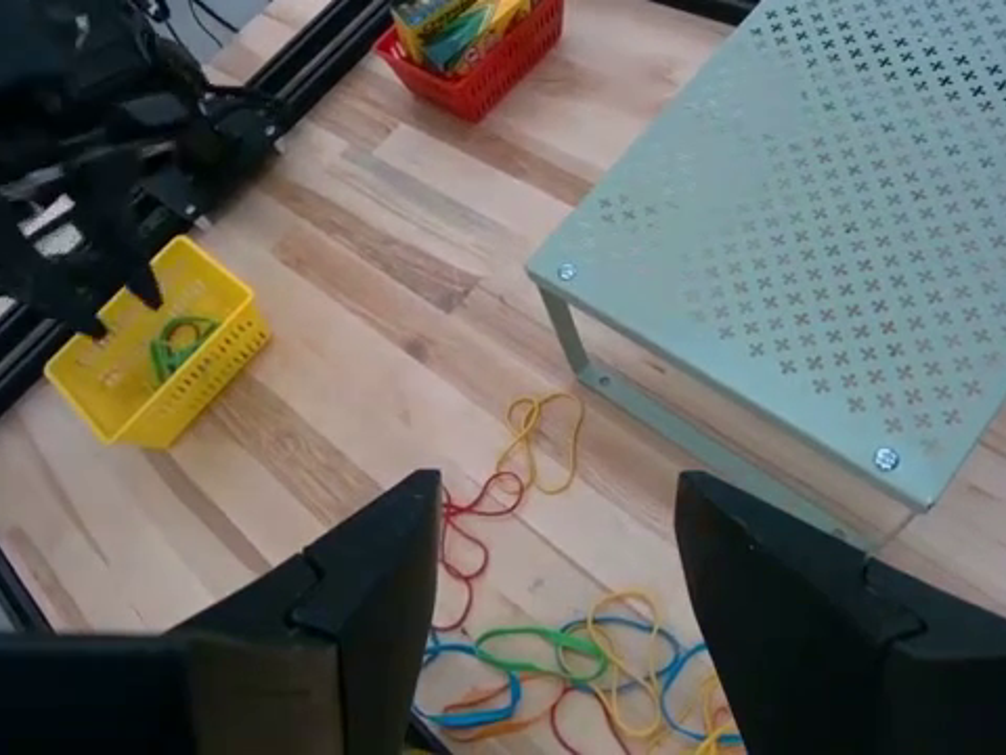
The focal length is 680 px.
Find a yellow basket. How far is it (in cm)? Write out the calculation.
Pixel: (162, 412)
Edge pixels: (88, 423), (235, 276)
Apparent span = √((235 − 88)² + (423 − 276)²) = 208 px
Real span ≈ 15.6 cm
Distance from the camera = focal length × real span / apparent span = 680 × 15.6 / 208 = 51.0 cm
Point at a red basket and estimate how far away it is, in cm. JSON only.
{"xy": [468, 95], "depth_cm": 58.0}
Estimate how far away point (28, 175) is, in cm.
30.4
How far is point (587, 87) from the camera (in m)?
0.60
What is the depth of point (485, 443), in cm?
47.4
